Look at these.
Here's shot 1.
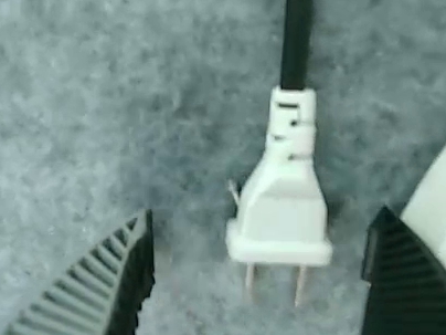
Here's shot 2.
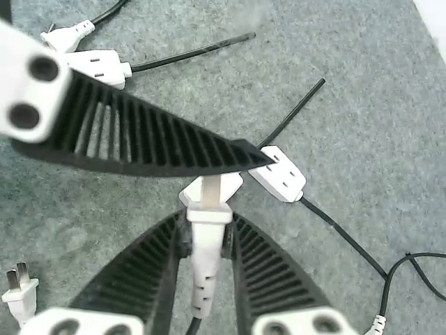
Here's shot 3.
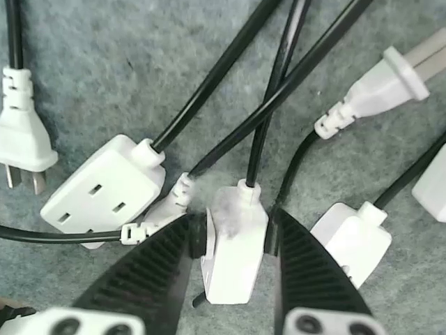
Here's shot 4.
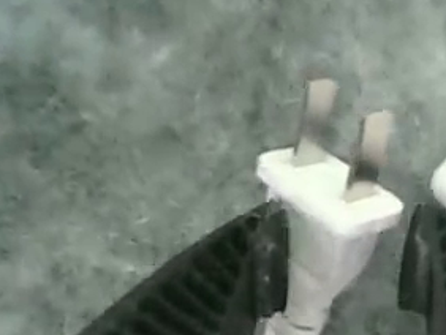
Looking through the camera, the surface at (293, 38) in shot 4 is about 4.9 inches away.
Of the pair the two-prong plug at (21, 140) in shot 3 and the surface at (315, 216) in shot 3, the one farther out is the surface at (315, 216) in shot 3.
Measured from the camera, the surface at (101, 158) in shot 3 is 4.7 inches away.
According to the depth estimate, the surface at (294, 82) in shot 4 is 5.0 inches from the camera.
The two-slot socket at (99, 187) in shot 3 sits 5.0 inches from the camera.
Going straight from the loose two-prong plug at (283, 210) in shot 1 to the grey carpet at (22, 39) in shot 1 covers 2.7 inches.
